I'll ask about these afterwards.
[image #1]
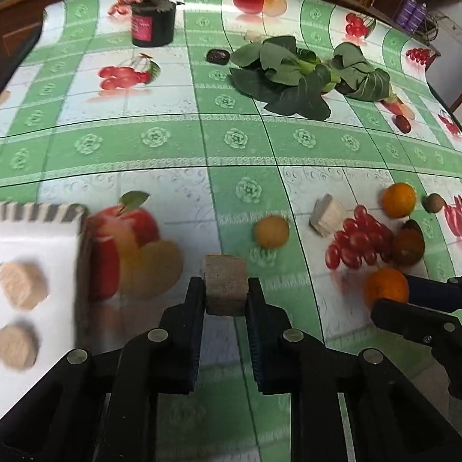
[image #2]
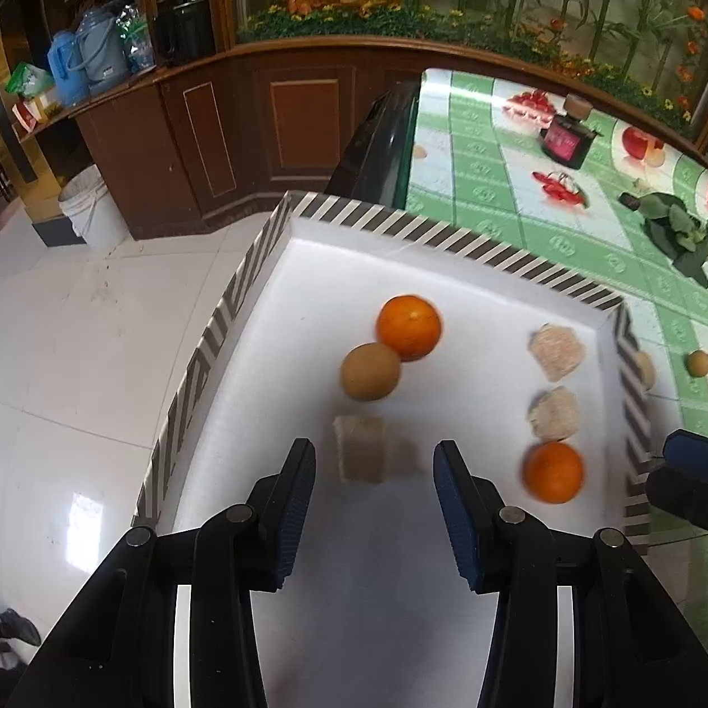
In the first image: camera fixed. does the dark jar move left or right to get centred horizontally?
Right

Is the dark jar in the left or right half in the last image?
Right

